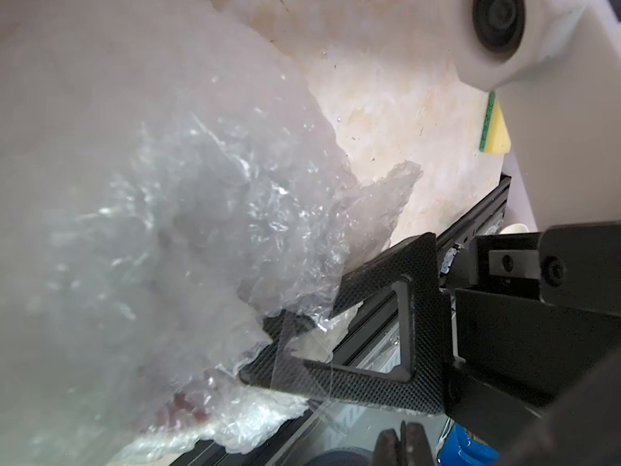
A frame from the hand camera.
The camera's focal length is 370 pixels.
Q1. what depth is the surface at <445, 410> at
A) 0.082 meters
B) 0.133 meters
A1. B

Q2. How far from the bubble wrap at <121, 213> is the surface at <292, 344>?
A) 0.195 meters
B) 0.062 meters
C) 0.110 meters
A2. B

Q3. Which is closer to the camera if you compare the surface at <495, 274> and the surface at <566, 235>?
A) the surface at <566, 235>
B) the surface at <495, 274>
A3. A

